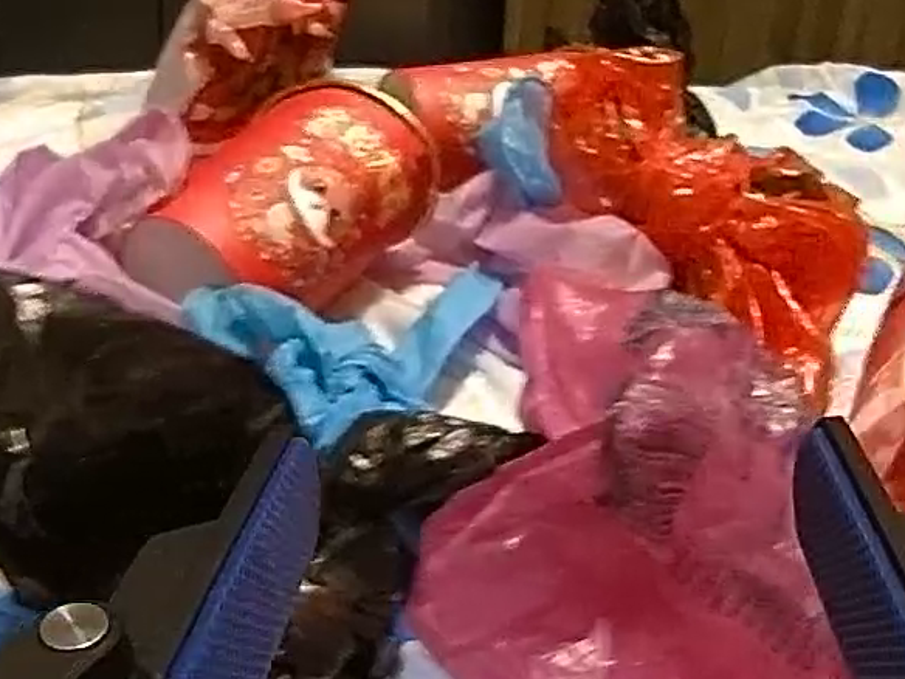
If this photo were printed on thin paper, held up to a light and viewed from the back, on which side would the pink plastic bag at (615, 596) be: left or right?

left

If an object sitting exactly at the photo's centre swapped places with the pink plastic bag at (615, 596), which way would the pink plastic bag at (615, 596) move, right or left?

left

